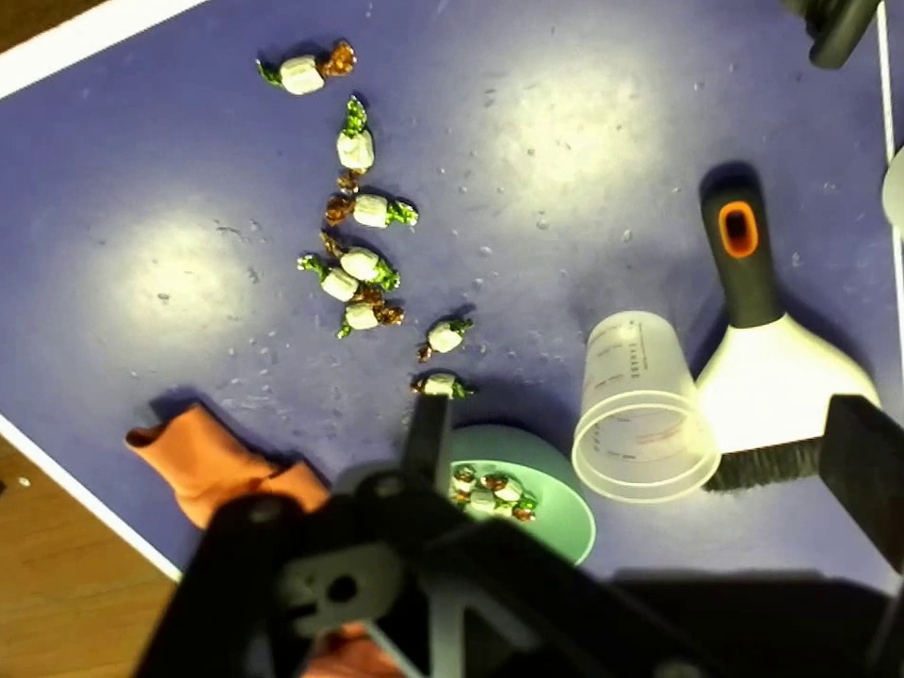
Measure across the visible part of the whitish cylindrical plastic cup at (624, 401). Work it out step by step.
Actual size: about 13.1 cm
Edges: (598, 325), (660, 501)
Size in the image = sqrt((660 - 598)^2 + (501 - 325)^2) = 187 px
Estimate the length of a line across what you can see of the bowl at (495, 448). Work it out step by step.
Actual size: about 13.9 cm
Edges: (470, 425), (594, 540)
Size in the image = sqrt((594 - 470)^2 + (540 - 425)^2) = 169 px
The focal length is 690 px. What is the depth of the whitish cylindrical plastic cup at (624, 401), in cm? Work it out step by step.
Depth = focal length * actual size / size in the image = 690 * 13.1 / 187 = 48.3 cm
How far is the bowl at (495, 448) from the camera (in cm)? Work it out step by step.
Depth = focal length * actual size / size in the image = 690 * 13.9 / 169 = 56.8 cm
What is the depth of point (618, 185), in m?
0.443
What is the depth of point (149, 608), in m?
2.475
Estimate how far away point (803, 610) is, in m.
0.090
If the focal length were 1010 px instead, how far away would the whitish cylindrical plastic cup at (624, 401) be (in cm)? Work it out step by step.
Depth = focal length * actual size / size in the image = 1010 * 13.1 / 187 = 70.8 cm
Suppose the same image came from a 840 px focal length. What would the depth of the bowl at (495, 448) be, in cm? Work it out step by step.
Depth = focal length * actual size / size in the image = 840 * 13.9 / 169 = 69.1 cm
